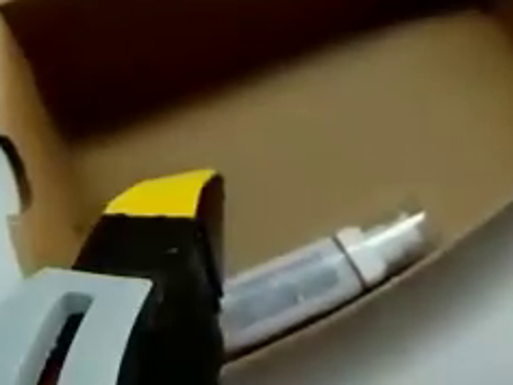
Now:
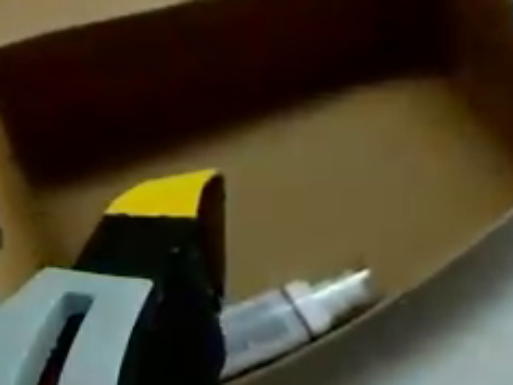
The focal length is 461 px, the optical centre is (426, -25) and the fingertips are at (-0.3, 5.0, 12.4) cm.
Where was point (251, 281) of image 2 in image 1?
[301, 230]
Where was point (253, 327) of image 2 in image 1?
[302, 279]
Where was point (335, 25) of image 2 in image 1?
out of view
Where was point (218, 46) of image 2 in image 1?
out of view
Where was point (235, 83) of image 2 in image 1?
[276, 23]
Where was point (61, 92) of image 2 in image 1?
[93, 40]
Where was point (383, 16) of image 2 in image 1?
out of view
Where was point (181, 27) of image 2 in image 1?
out of view
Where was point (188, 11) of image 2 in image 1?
out of view
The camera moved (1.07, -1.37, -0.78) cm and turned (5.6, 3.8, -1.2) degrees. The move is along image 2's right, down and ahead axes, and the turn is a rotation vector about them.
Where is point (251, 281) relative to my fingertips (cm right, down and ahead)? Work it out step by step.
In image 1: (301, 230)
Lens distortion: too large to triangulate
Estimated depth ≈ 17.3 cm
Right of the camera ≈ -8.4 cm
Down from the camera ≈ 14.6 cm
From the fingertips = (right, down, depth) - fingertips = (-8.4, 14.6, 17.3) - (-0.3, 5.0, 12.4) = (-8.1, 9.6, 4.9) cm
If I closed now, would that point be between the fingertips? no
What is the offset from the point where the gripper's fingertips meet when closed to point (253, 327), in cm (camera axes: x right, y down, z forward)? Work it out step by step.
In image 1: (302, 279)
Lens distortion: too large to triangulate
Estimated depth ≈ 13.8 cm
Right of the camera ≈ -7.1 cm
Down from the camera ≈ 14.4 cm
From the fingertips = (right, down, depth) - fingertips = (-7.1, 14.4, 13.8) - (-0.3, 5.0, 12.4) = (-6.8, 9.4, 1.4) cm
If I closed now, would that point be between the fingertips? no
